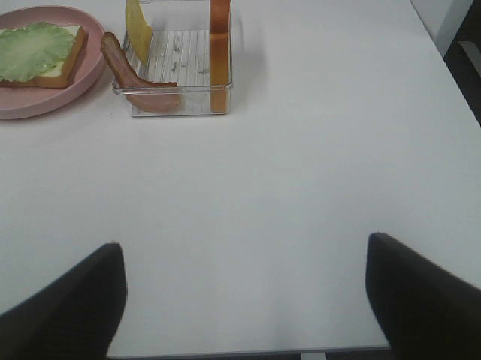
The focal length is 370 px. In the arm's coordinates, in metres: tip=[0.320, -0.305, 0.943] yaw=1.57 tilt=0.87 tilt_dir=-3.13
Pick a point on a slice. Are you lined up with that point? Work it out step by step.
Slice: pixel (57, 73)
Where the gripper would land if it went straight down: (237, 334)
Error right in the picture ~ -0.218 m
Error up in the picture ~ 0.296 m
Picture right, in the arm's axes = (cos(yaw), sin(yaw)) = (cos(1.57), sin(1.57)) = (0.001, 1.000)
Picture up, in the arm's axes = (-sin(yaw), cos(yaw)) = (-1.000, 0.001)
Move = error right * picture right + error up * picture up = -0.218 * (0.001, 1.000) + 0.296 * (-1.000, 0.001) = (-0.296, -0.218) m
Goal = tip + move = (0.320, -0.305) + (-0.296, -0.218) = (0.024, -0.523) m
Distance to move = sqrt((-0.296)**2 + (-0.218)**2) = 0.368 m
Lined up (within 0.02 m)? 0.368 >= 0.02, so no
